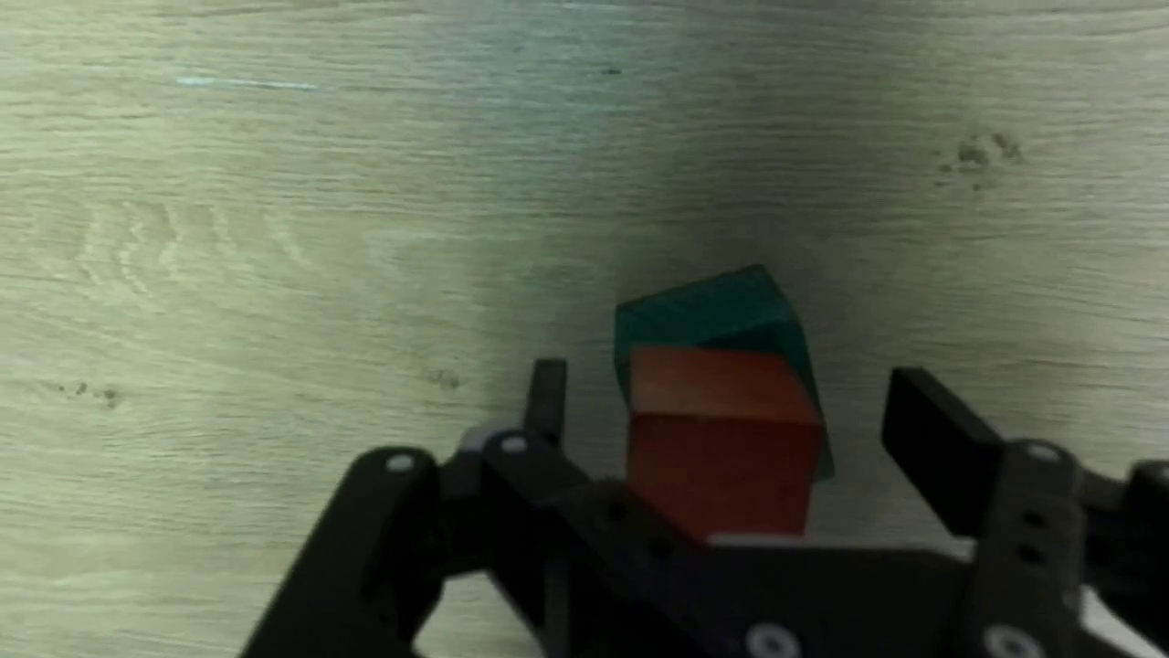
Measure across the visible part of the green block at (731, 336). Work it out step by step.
Physical size ≈ 5.4 cm
Edges: (614, 328), (805, 342)
Size in pixels = √((805 − 614)² + (342 − 328)²) = 192 px
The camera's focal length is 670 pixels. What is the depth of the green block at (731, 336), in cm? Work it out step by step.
Distance from the camera = focal length × physical size / size in pixels = 670 × 5.4 / 192 = 18.8 cm
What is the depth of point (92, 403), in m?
0.25
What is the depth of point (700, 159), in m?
0.21
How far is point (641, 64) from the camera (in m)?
0.20
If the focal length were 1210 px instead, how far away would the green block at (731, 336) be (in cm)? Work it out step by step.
Distance from the camera = focal length × physical size / size in pixels = 1210 × 5.4 / 192 = 34.0 cm
